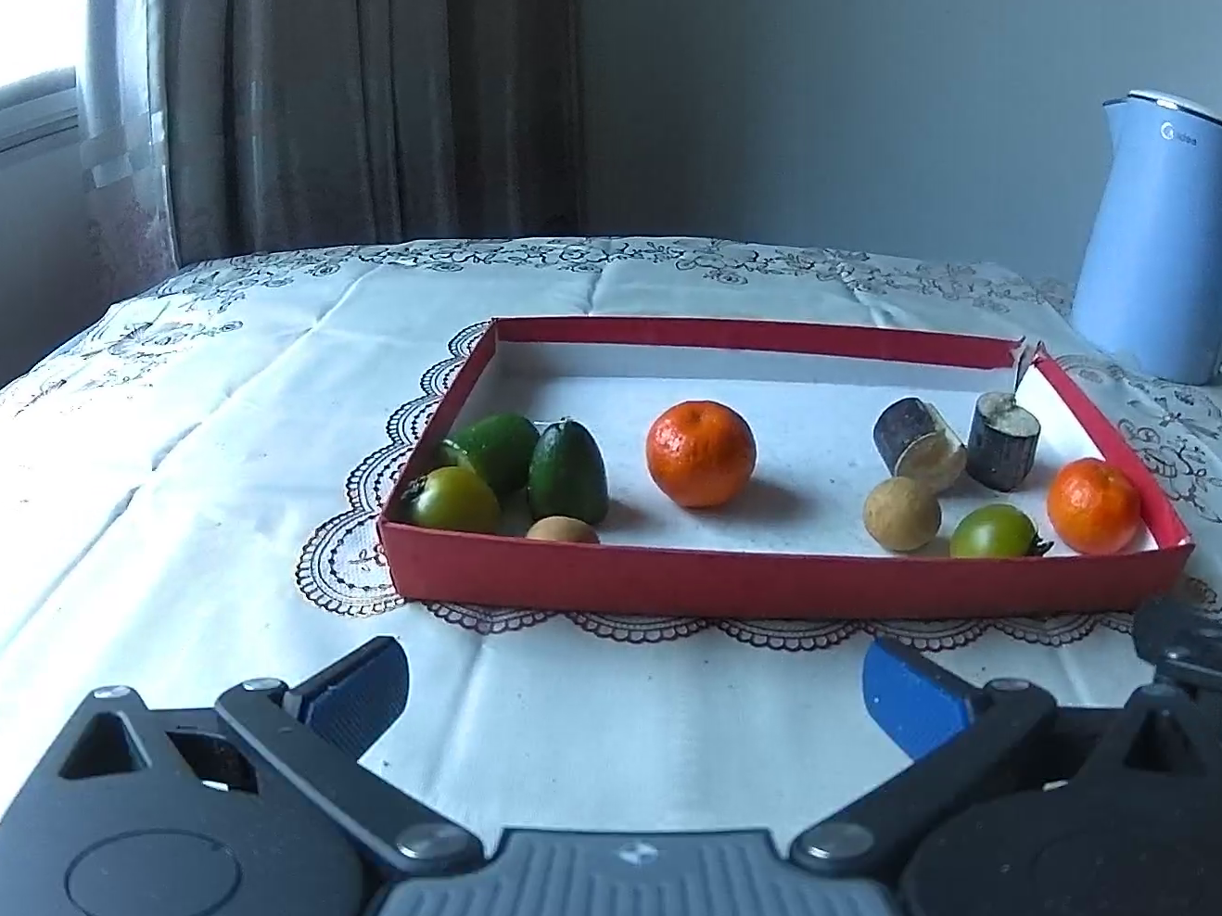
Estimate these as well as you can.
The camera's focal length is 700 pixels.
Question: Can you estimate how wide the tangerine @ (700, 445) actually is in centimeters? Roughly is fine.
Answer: roughly 4 cm

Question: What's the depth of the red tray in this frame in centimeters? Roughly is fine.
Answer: roughly 37 cm

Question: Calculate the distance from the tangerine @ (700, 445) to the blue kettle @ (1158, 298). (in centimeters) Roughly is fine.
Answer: roughly 44 cm

